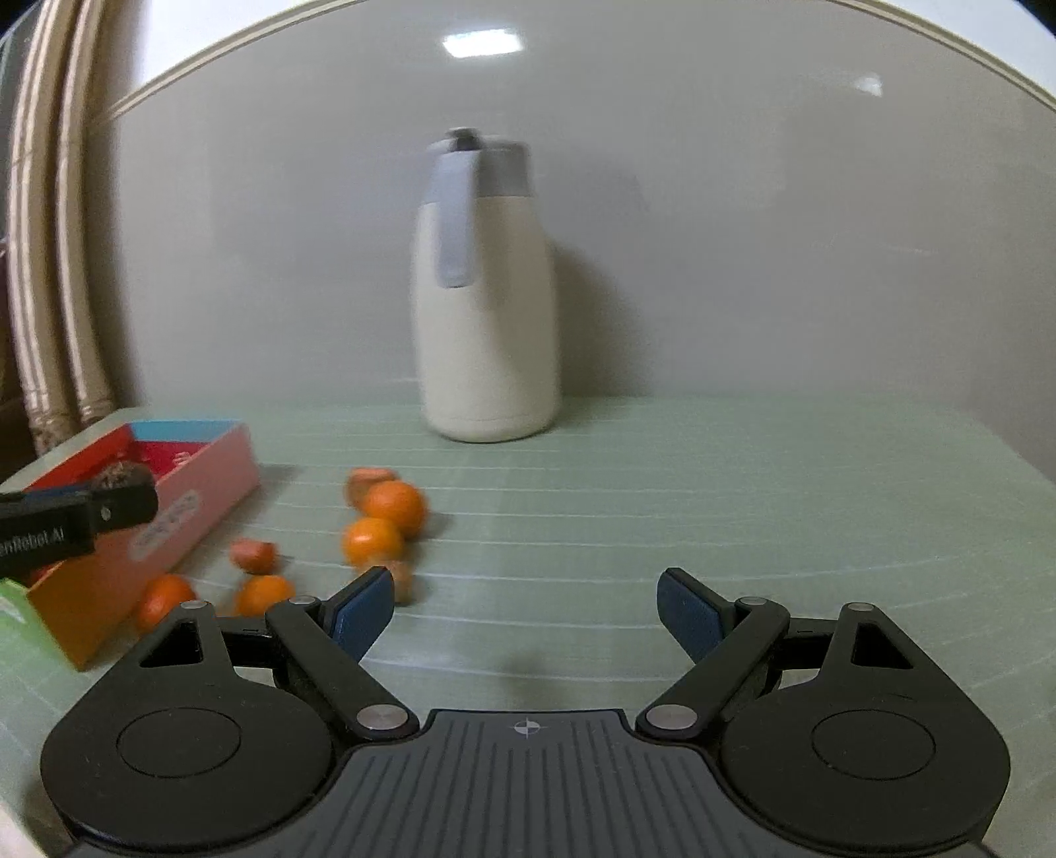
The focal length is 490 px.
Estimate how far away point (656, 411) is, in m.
0.492
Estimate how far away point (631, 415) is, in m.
0.479
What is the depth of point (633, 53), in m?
0.388
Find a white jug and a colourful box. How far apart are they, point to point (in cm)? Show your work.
White jug: pixel (486, 308), depth ≈ 37.5 cm
Colourful box: pixel (203, 466), depth ≈ 29.9 cm
Offset across the image ≈ 23.5 cm
Depth offset = 37.5 - 29.9 = 7.6 cm
Total distance = sqrt(offset across the image^2 + depth offset^2) = sqrt(23.5^2 + 7.6^2) = 24.7 cm
